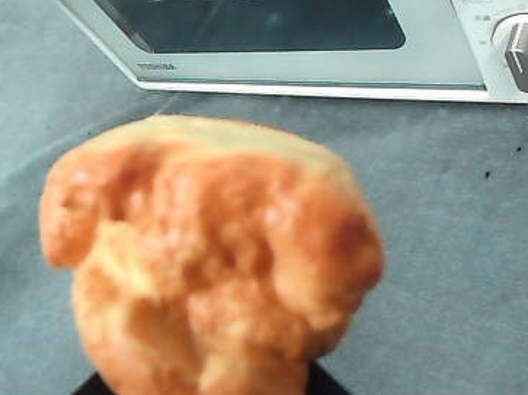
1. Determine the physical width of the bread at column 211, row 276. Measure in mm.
44 millimetres
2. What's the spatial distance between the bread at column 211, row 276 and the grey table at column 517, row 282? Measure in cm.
30.4 centimetres
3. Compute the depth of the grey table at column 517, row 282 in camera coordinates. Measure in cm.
33.8 centimetres
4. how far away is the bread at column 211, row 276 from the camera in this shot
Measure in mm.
81 millimetres
